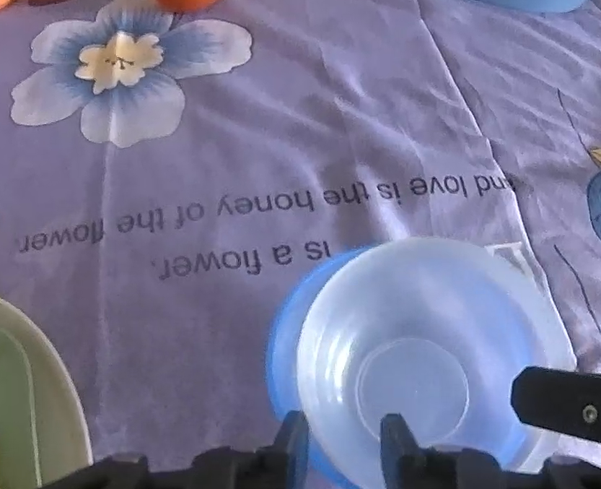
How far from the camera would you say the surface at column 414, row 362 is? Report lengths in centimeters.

17.7 centimeters

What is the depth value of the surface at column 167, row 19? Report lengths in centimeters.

37.2 centimeters

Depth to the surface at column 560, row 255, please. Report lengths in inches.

10.9 inches

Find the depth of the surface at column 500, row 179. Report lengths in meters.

0.300 meters

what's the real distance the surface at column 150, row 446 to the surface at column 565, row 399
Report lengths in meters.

0.161 meters

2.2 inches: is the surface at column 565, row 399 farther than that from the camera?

yep

